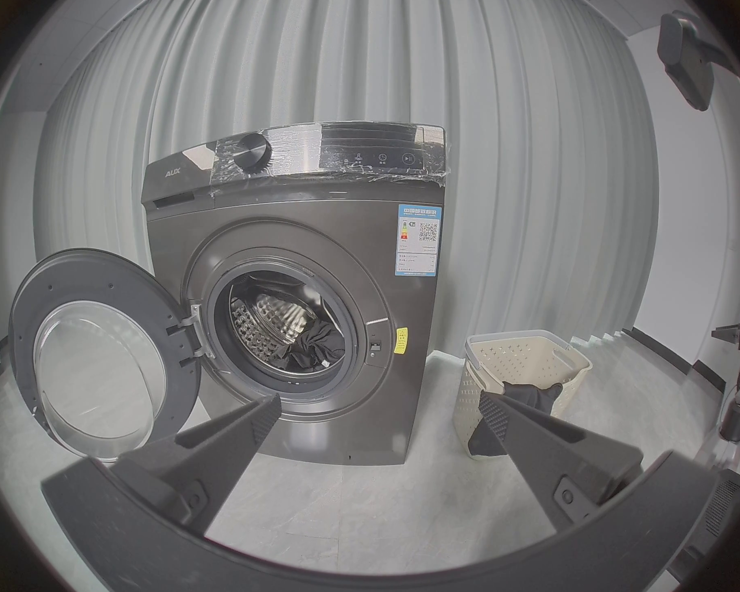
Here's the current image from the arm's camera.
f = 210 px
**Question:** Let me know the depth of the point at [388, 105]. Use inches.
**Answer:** 25.0

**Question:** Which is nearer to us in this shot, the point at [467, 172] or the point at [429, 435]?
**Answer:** point at [429, 435]

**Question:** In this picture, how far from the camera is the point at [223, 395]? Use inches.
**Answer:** 17.7

